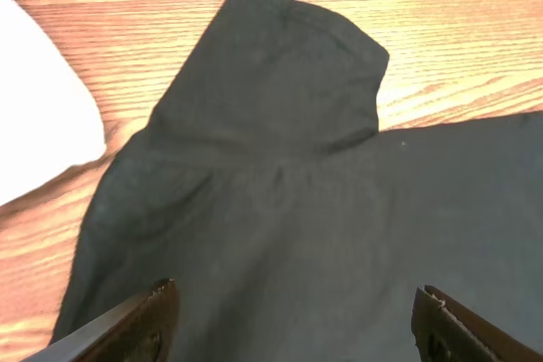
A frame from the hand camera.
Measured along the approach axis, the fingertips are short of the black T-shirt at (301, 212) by 151mm.
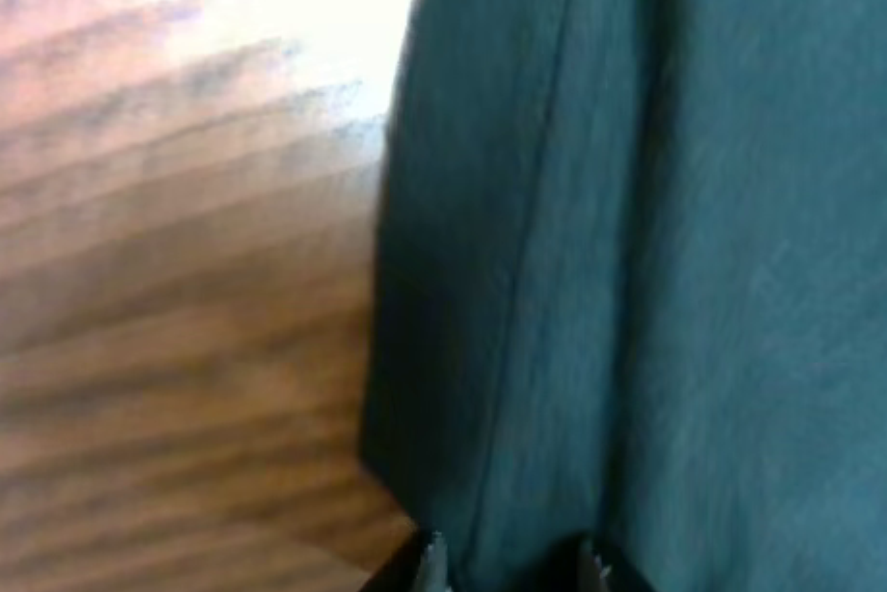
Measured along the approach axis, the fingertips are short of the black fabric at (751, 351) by 18mm.
